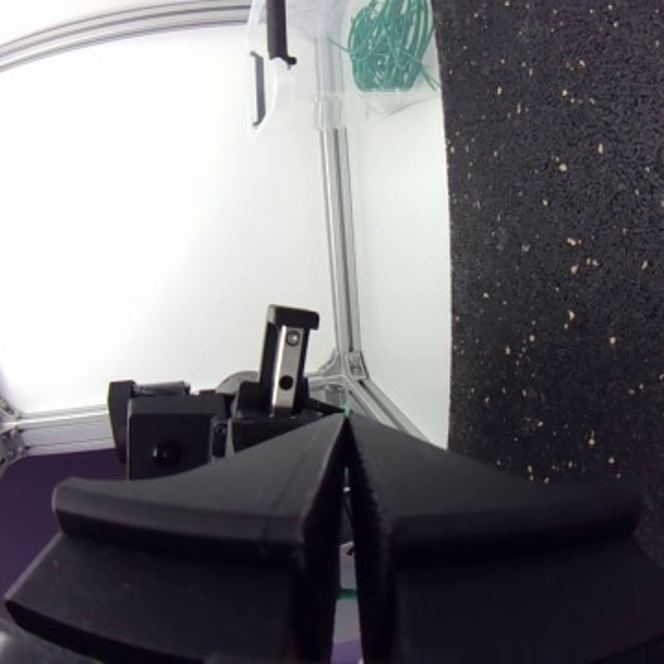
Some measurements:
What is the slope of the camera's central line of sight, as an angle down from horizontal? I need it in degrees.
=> 12
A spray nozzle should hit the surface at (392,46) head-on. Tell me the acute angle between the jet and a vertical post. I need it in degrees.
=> 86
